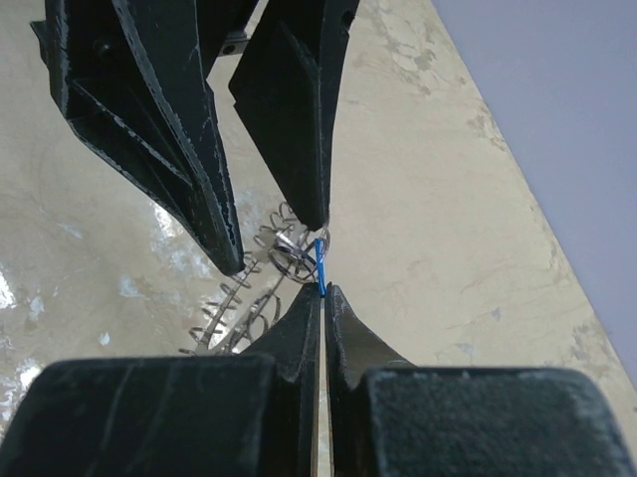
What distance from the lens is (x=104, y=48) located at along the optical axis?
11.3 cm

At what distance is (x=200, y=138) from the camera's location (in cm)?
11.2

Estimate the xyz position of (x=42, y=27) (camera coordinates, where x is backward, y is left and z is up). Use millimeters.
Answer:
(-124, 91, 70)

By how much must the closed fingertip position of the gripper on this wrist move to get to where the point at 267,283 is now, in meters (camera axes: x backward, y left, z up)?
(-0.254, 0.059, -0.022)

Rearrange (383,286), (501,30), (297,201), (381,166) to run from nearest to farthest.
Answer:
1. (297,201)
2. (383,286)
3. (381,166)
4. (501,30)

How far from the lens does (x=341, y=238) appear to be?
45.0 cm

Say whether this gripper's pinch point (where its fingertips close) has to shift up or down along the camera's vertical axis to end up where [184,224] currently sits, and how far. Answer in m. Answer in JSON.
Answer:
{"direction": "up", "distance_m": 0.025}

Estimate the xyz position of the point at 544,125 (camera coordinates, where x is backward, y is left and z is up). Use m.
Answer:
(-0.552, -0.311, 0.169)

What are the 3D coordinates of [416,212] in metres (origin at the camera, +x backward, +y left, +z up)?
(-0.502, -0.115, 0.041)

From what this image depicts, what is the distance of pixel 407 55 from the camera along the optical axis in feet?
1.85

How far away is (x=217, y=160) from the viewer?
0.12 metres

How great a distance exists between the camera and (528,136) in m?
0.58

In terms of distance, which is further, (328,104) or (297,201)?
(297,201)

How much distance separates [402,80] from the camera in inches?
21.59

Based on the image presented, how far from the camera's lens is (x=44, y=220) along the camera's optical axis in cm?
33.9

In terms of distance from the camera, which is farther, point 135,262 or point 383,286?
point 383,286

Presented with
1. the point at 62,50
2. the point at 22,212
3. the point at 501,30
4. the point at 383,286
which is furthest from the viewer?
the point at 501,30

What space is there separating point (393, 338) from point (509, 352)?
175 millimetres

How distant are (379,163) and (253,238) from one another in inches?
7.65

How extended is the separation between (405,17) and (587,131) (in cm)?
30.6

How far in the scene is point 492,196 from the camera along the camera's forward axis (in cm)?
56.2

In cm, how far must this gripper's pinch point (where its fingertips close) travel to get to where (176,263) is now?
26.5

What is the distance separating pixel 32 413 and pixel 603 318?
2.344ft

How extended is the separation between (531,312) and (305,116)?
509 mm

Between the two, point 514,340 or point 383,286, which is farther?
point 514,340

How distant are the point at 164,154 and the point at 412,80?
50.9 centimetres

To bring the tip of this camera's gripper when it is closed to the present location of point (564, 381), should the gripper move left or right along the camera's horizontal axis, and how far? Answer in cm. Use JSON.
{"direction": "right", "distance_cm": 2.2}
